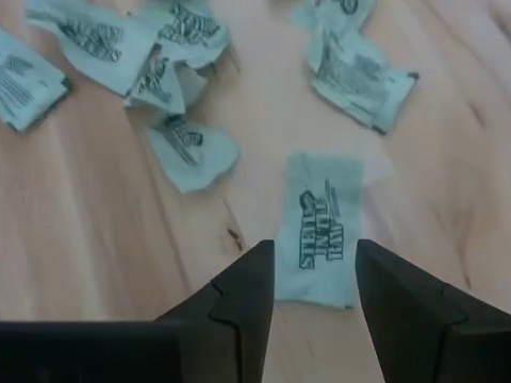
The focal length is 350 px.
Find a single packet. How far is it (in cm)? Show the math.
Pixel: (320, 230)
Endpoints: (310, 302), (325, 155)
Apparent size = √((325 - 310)² + (302 - 155)²) = 148 px
Real size ≈ 6.1 cm
Distance = focal length · real size / apparent size = 350 · 6.1 / 148 = 14.4 cm
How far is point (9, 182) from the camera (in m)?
0.15
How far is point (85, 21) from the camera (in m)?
0.17
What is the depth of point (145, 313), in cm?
13.5
